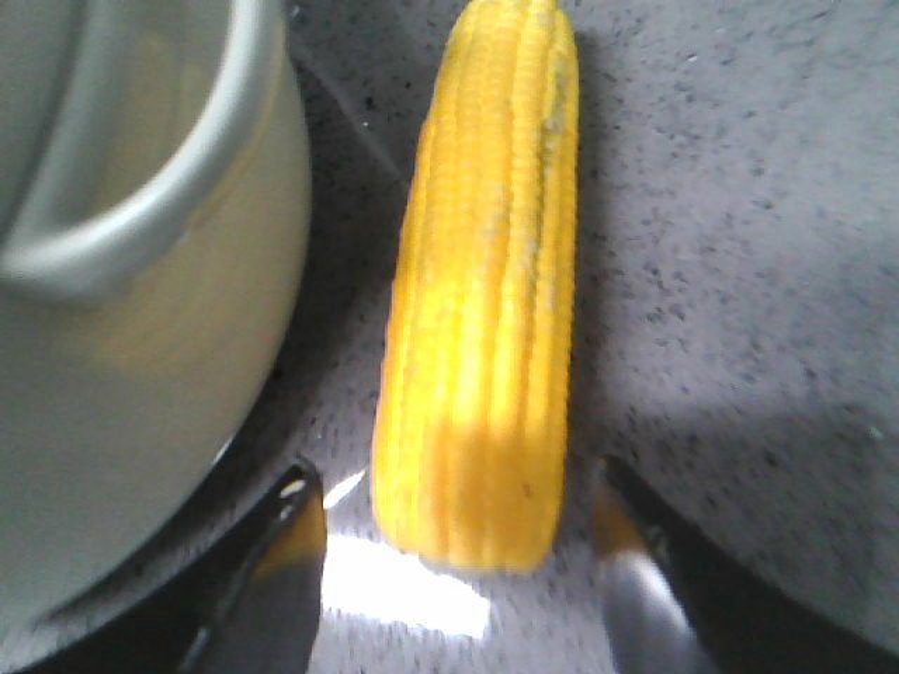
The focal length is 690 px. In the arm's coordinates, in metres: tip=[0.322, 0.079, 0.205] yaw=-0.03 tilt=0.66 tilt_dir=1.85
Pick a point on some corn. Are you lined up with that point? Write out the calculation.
Corn: at (472, 406)
Going straight down, the gripper lands at: (498, 507)
Error right in the picture ~ -0.004 m
Error up in the picture ~ 0.023 m
Picture right, in the arm's axes = (cos(yaw), sin(yaw)) = (cos(-0.03), sin(-0.03)) = (1.000, -0.030)
Picture up, in the arm's axes = (-sin(yaw), cos(yaw)) = (0.030, 1.000)
Move = error right * picture right + error up * picture up = -0.004 * (1.000, -0.030) + 0.023 * (0.030, 1.000) = (-0.003, 0.023) m
Goal = tip + move = (0.322, 0.079) + (-0.003, 0.023) = (0.319, 0.102) m
Length of the move = sqrt((-0.003)**2 + 0.023**2) = 0.023 m
Lined up (within 0.02 m)? 0.023 >= 0.02, so no
